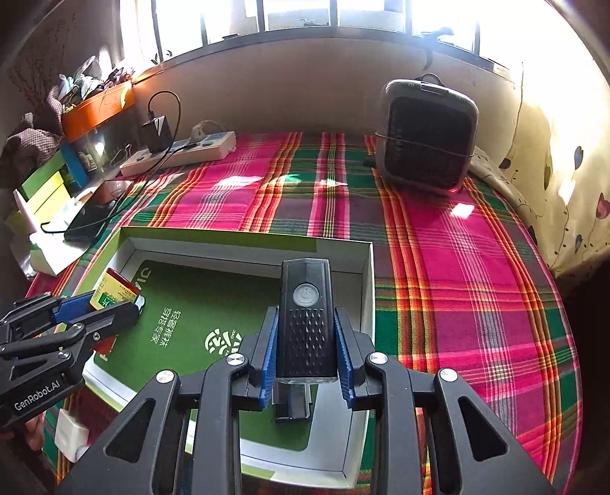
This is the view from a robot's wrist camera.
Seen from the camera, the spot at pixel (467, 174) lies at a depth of 30cm.
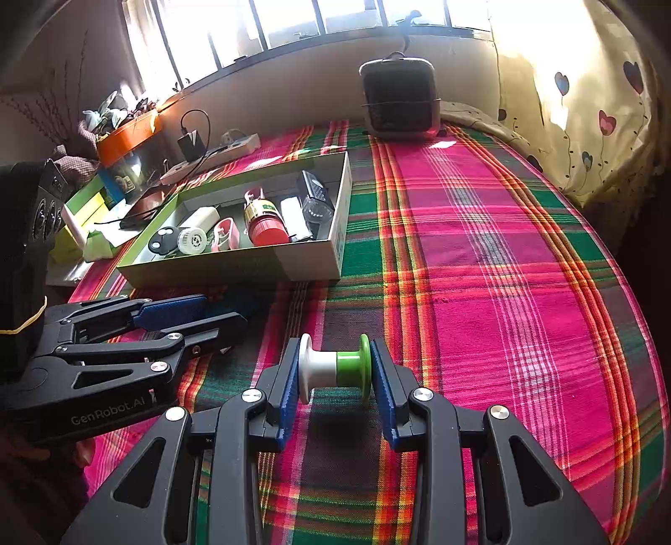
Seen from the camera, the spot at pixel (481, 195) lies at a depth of 21cm.
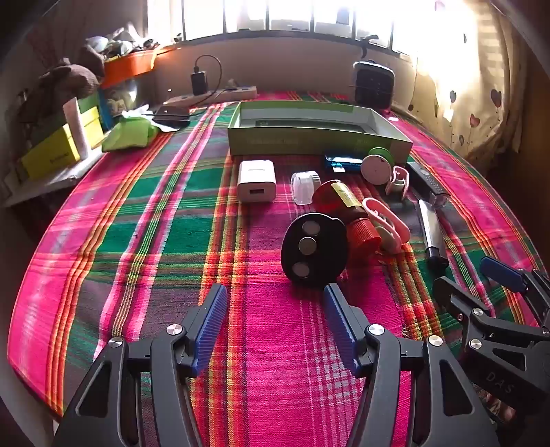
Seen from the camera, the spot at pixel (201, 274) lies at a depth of 13cm.
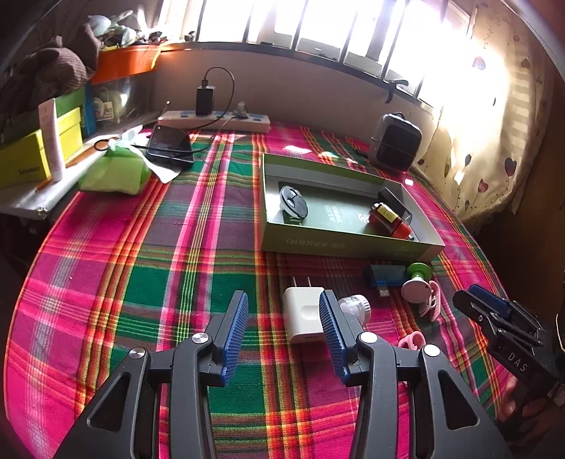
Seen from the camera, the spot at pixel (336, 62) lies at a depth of 45cm.
